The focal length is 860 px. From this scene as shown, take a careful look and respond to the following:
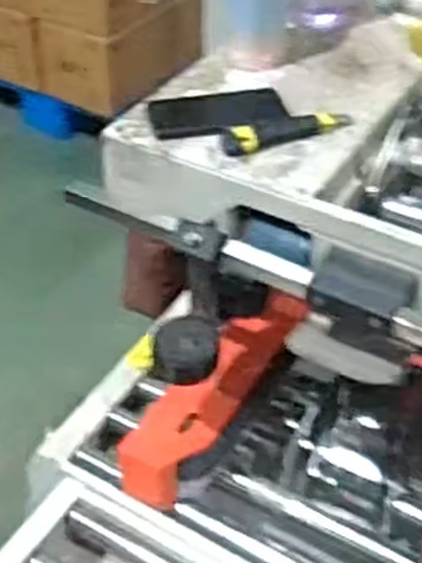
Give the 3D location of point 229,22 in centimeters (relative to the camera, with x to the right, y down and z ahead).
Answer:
(2.4, -33.3, 108.7)

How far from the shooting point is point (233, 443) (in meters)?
1.125

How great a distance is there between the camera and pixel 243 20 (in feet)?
3.446

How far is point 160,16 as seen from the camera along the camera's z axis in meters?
2.292

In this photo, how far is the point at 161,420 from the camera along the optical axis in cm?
105.3

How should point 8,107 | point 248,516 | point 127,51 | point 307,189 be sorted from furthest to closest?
point 8,107 > point 127,51 > point 248,516 > point 307,189

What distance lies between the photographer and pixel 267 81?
42.03 inches

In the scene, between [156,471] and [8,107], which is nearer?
[156,471]

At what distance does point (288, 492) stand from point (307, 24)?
62.5 cm

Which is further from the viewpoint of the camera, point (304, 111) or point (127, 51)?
point (127, 51)

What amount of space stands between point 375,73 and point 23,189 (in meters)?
1.637

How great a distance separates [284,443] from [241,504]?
111mm

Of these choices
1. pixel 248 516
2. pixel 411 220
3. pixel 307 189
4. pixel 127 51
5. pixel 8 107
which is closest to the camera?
pixel 307 189

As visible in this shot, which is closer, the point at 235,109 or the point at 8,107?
the point at 235,109

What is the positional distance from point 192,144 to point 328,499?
0.504m

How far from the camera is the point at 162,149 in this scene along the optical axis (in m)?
0.941

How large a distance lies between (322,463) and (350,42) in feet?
1.824

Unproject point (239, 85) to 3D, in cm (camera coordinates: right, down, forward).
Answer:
(3.5, -24.6, 106.5)

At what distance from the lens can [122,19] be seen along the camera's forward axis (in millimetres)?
2306

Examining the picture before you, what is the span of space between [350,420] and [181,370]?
0.328 m

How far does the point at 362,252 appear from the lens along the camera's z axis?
0.866 metres

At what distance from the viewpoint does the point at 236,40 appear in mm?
1068

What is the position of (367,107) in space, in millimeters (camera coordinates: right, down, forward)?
(189, -210, 1030)
